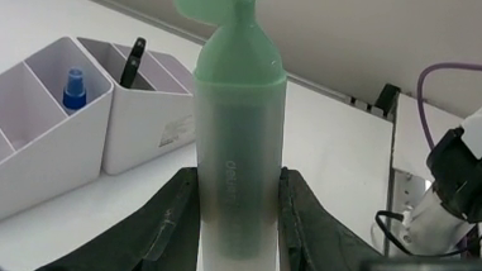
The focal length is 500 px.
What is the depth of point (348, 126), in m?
0.76
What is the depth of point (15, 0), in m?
0.75
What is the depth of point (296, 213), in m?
0.10
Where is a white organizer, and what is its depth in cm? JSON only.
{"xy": [9, 150], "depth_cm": 44.7}
